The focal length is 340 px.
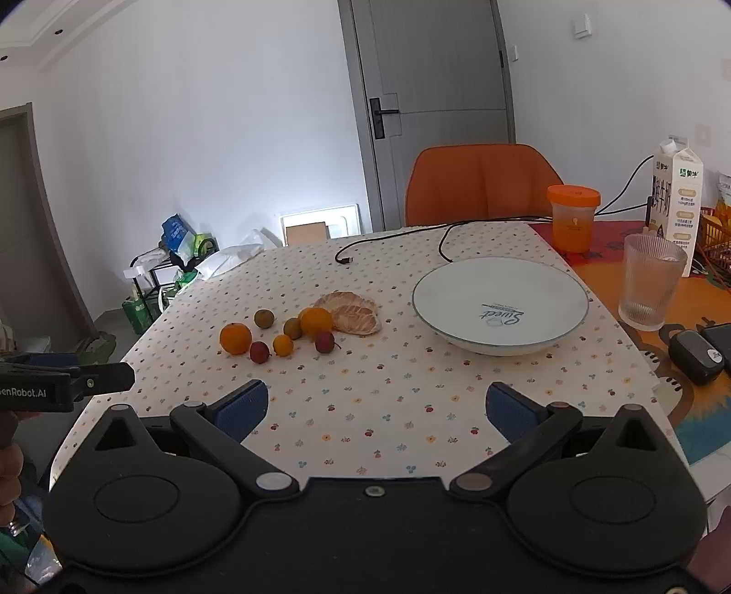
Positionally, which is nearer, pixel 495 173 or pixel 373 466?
pixel 373 466

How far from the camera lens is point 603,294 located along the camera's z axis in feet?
1.320

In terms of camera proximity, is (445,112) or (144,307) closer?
(445,112)

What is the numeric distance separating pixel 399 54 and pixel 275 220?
1.204m

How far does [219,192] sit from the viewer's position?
184.7cm

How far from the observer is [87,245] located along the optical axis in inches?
77.38

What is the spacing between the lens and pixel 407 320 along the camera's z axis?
16.36 inches

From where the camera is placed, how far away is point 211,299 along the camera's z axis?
559 mm

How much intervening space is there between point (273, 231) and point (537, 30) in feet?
5.955

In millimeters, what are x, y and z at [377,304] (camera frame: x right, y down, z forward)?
(3, 5, 460)

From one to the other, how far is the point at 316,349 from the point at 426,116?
66.20 inches

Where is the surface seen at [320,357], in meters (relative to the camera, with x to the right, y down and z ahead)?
(-0.063, 0.063, 0.378)

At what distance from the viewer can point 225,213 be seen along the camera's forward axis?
191.3 cm

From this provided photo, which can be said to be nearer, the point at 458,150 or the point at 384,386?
the point at 384,386

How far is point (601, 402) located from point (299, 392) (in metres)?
0.292

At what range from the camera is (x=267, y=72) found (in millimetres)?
1515

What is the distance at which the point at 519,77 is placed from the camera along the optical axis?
1.381m
